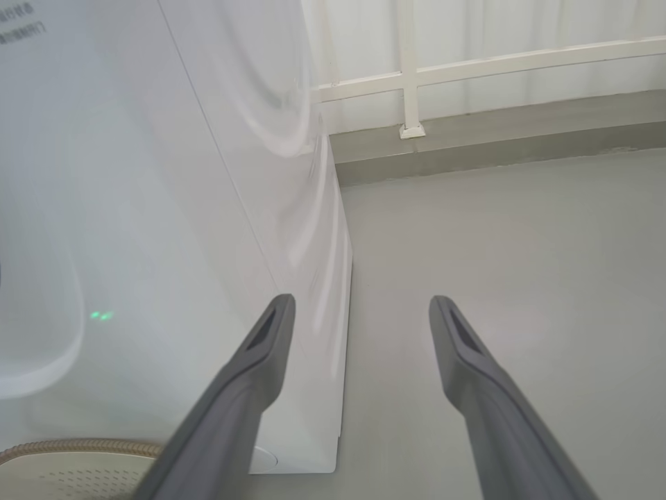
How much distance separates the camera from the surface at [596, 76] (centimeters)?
The surface at [596, 76] sits about 103.4 centimeters away.
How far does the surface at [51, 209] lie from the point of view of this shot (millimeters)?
The camera is 195 millimeters from the surface at [51, 209].
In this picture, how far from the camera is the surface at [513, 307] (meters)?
The depth is 0.547 meters.
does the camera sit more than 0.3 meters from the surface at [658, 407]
Yes
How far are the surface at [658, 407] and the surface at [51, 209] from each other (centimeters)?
The distance is about 62.4 centimeters.
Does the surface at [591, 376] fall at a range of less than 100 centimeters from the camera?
Yes
